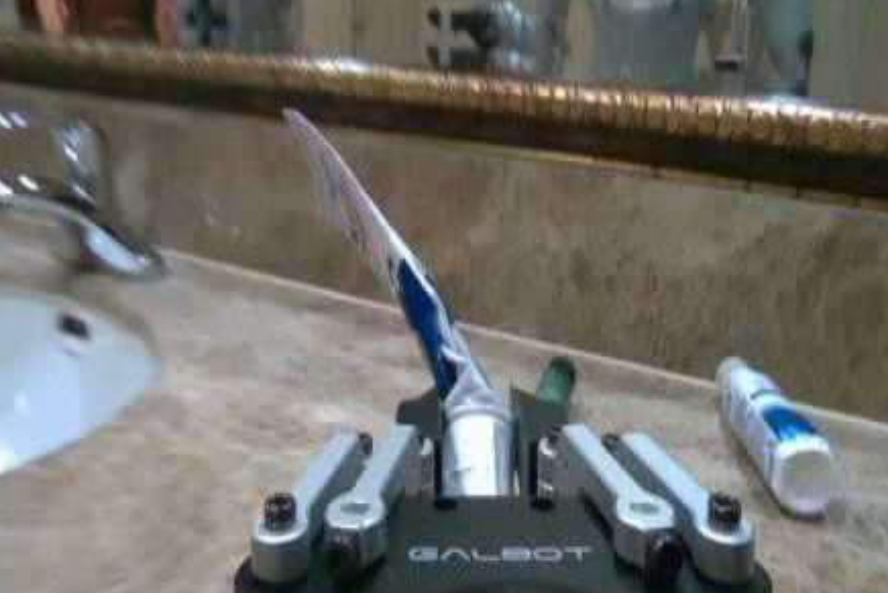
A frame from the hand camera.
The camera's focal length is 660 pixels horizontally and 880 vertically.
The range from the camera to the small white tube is 389mm.
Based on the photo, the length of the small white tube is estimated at 124mm.
